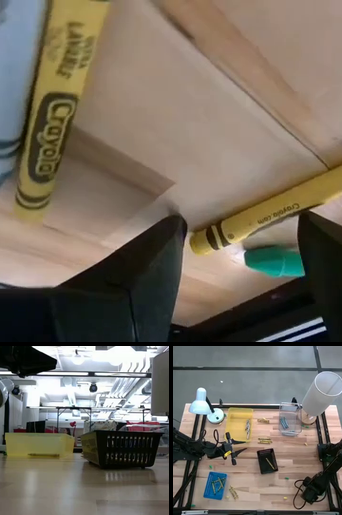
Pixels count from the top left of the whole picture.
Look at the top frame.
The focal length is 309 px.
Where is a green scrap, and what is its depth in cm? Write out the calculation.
Location: (272, 261)
Edges: (274, 245), (274, 276)
Size in the image = 276 - 245 = 31 px
True size ≈ 1.2 cm
Depth = focal length · true size / size in the image = 309 · 1.2 / 31 = 12.0 cm
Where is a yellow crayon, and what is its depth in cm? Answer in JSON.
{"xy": [330, 188], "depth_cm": 8.9}
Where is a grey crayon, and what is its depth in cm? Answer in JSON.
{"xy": [1, 85], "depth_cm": 5.8}
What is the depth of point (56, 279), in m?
0.118
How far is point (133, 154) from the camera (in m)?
0.077
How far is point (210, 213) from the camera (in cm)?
9.8
